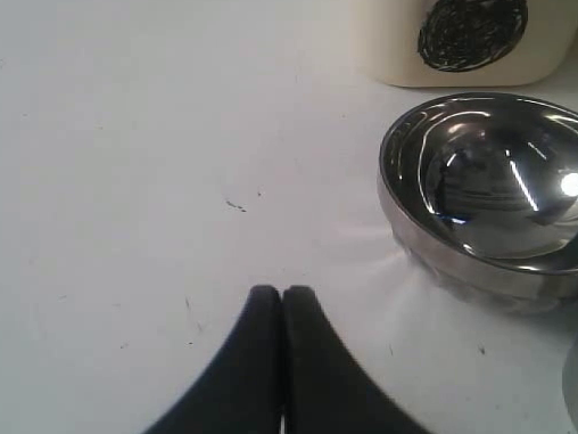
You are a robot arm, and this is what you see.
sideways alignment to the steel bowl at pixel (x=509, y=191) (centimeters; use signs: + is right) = +10.8
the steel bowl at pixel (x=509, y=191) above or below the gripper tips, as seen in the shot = above
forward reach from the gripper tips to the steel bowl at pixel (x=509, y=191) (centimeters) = 14.3
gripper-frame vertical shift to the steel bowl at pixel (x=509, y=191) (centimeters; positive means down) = +2.7
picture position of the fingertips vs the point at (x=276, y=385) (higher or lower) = higher
